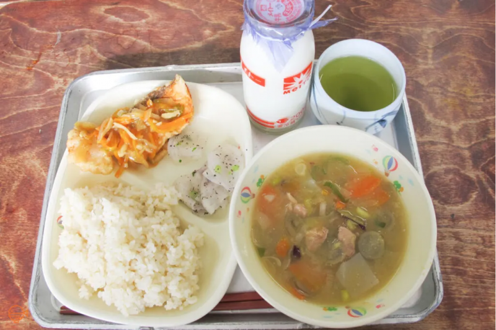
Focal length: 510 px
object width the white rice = 13 cm
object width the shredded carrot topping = 5 cm
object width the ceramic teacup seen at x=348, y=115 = 8 cm
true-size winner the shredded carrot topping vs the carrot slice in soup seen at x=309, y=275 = The shredded carrot topping
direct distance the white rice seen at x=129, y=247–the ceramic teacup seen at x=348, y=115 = 21 cm
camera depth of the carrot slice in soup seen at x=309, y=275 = 37 cm
